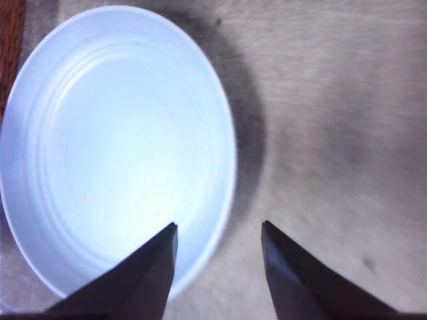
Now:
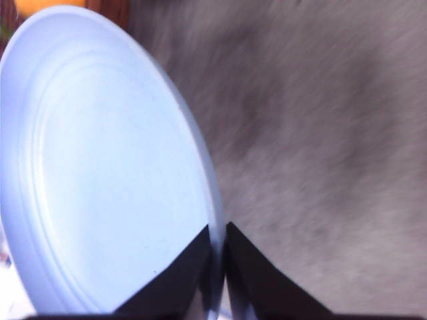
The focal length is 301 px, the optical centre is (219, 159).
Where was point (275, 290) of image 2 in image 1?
on the gripper
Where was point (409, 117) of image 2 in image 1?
[324, 170]
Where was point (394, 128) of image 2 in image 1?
[309, 181]
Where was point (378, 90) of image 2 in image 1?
[293, 138]
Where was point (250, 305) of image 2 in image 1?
on the gripper
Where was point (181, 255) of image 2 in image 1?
on the gripper
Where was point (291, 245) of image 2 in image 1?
[205, 305]
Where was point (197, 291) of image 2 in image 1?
on the gripper
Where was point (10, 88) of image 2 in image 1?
out of view
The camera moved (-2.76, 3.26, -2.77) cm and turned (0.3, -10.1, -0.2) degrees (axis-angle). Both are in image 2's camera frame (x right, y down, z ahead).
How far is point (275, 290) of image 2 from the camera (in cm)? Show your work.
Same point in image 1: it moves with the camera, so can't triangulate
Depth by eye: about 7.4 cm
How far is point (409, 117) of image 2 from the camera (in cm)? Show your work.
Same point in image 1: (324, 170)
Lens distortion: small
With the camera's turn undone = (324, 170) rotated by (-0.3, 10.1, 0.2) degrees = (388, 173)
Parallax in y = 173 - 117 = 56 px
Pixels from centre = 173 - 159 = 14 px
Depth = (focal length * move down - pixels from centre * move ahead) / parallax = (301 * 3.26 - 14 * (-2.77)) / 56 = (981.26 - (-38.78)) / 56 = 1020.04 / 56 = 18.2 cm
